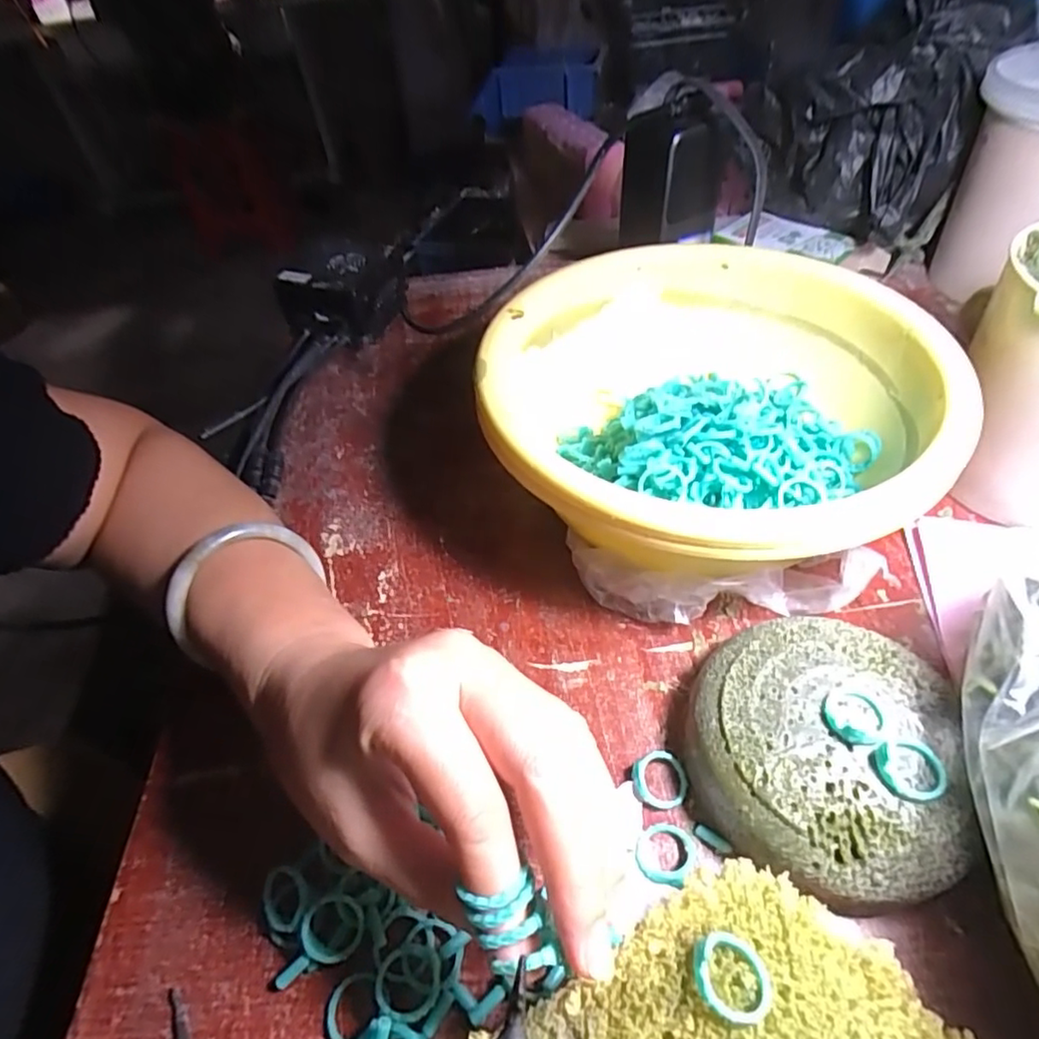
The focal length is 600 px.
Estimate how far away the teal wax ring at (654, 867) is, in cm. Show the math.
Endpoints: (666, 823), (666, 886)
Real span ≈ 2.4 cm
Span in the image = 886 - 823 = 63 px
Depth = focal length · real span / span in the image = 600 · 2.4 / 63 = 22.9 cm
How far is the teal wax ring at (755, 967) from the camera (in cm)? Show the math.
Endpoints: (731, 933), (731, 1025)
Real span ≈ 2.6 cm
Span in the image = 1025 - 933 = 92 px
Depth = focal length · real span / span in the image = 600 · 2.6 / 92 = 17.0 cm
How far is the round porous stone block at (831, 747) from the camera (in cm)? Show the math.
Endpoints: (683, 761), (964, 761)
Real span ≈ 11.0 cm
Span in the image = 964 - 683 = 281 px
Depth = focal length · real span / span in the image = 600 · 11.0 / 281 = 23.5 cm
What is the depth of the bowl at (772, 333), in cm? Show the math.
Endpoints: (474, 408), (982, 408)
Real span ≈ 27.5 cm
Span in the image = 982 - 474 = 508 px
Depth = focal length · real span / span in the image = 600 · 27.5 / 508 = 32.5 cm
